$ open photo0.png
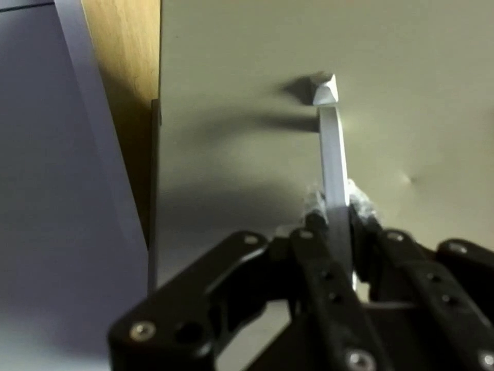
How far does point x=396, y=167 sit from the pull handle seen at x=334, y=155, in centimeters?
4.3
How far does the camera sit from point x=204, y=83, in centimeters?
21.0
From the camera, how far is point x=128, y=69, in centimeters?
56.7
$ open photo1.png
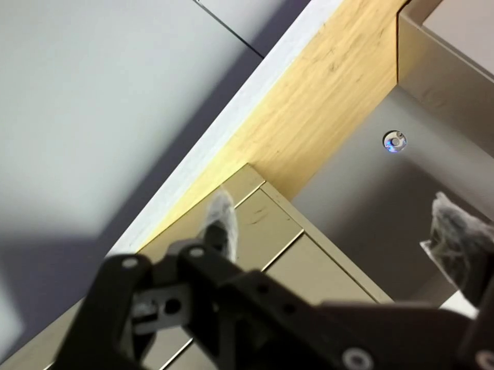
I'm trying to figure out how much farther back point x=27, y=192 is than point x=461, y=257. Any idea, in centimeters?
44.8
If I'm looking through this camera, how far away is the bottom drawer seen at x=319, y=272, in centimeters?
50.3
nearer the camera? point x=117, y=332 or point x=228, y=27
point x=117, y=332
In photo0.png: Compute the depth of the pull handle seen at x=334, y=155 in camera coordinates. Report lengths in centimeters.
16.8
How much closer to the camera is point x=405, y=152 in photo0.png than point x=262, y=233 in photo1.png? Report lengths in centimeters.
34.6
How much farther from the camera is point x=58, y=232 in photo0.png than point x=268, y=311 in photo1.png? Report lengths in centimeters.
45.5
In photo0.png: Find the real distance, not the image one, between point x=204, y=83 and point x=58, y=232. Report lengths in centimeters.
42.6
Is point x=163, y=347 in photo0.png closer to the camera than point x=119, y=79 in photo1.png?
yes
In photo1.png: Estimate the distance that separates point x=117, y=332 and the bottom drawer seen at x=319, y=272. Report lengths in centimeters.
44.7
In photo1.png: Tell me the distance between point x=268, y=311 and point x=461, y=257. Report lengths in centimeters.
8.8
